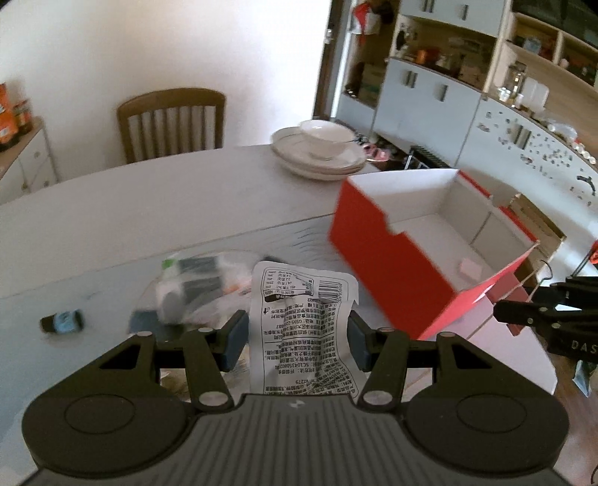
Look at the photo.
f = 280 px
Comparing the open red box at x=378, y=254 with the wooden chair at x=172, y=123, the object at greater depth is the wooden chair.
Relative to the white printed packet at x=303, y=329, the bowl at x=321, y=150 is further back by 14.9 in.
The spot at x=519, y=211 sits 51.3 in from the camera.
Out of the small blue-labelled bottle at x=64, y=322 and the spot at x=453, y=237, closest to the camera is the small blue-labelled bottle at x=64, y=322.
The depth at the spot at x=243, y=16 is 33.0 in.
Relative to the camera, the spot at x=305, y=280 sits at a depth of 6.5 in.
